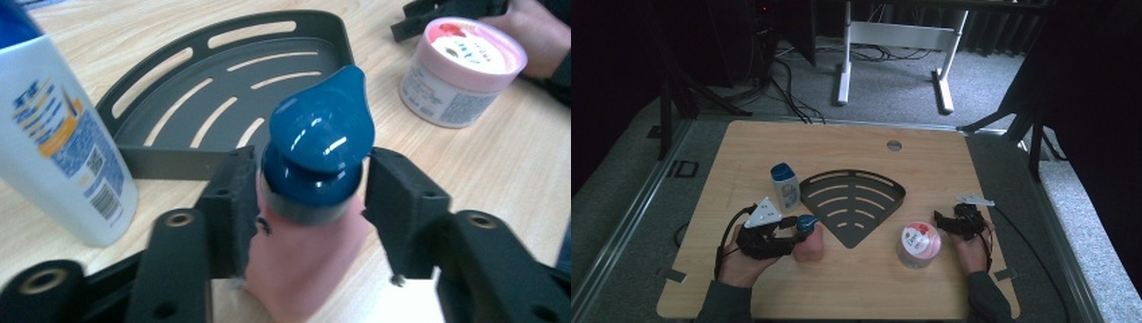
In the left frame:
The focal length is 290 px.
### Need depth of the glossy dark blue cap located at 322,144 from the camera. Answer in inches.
3.5 inches

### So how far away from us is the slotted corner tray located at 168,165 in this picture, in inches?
9.1 inches

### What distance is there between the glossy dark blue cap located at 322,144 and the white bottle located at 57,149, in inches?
5.2 inches

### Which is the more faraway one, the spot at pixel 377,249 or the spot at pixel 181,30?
the spot at pixel 181,30

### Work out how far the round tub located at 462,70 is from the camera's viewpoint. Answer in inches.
10.2 inches

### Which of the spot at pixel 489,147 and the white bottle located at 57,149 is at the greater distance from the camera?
the spot at pixel 489,147

